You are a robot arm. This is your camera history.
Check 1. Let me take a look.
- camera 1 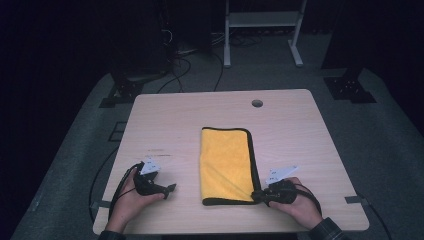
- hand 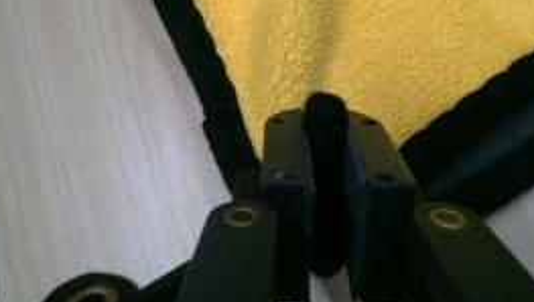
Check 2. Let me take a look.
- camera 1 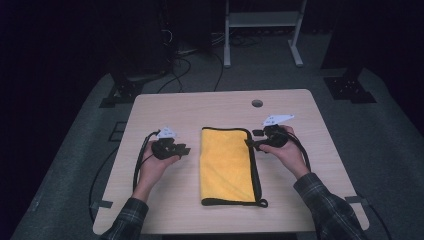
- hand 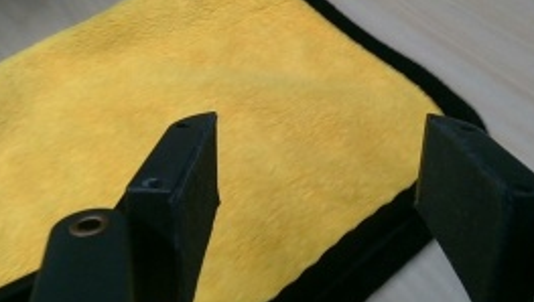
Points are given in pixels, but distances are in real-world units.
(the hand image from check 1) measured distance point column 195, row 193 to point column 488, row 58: 9 centimetres
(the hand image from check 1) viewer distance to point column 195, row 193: 13 centimetres
